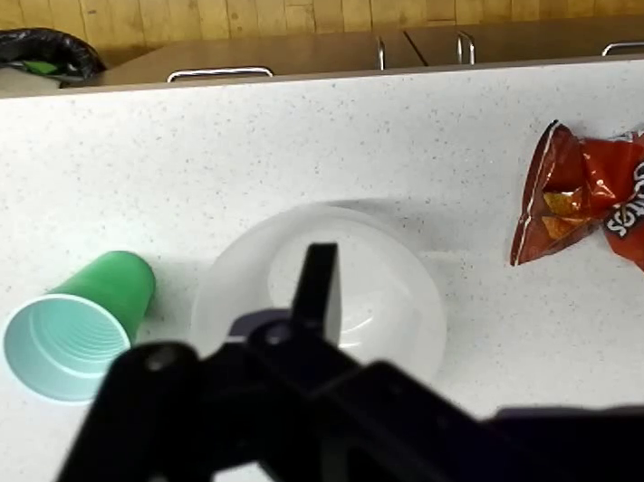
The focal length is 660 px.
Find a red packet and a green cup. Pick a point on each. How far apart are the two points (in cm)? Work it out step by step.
Red packet: pixel (602, 182), depth ≈ 52.8 cm
Green cup: pixel (72, 328), depth ≈ 53.0 cm
Gap across the image ≈ 43.8 cm
Depth gap = 53.0 - 52.8 = 0.2 cm
Distance = √(gap across the image² + depth gap²) = √(43.8² + 0.2²) = 43.8 cm
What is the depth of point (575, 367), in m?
0.647
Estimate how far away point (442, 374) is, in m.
0.643
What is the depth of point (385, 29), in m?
1.310
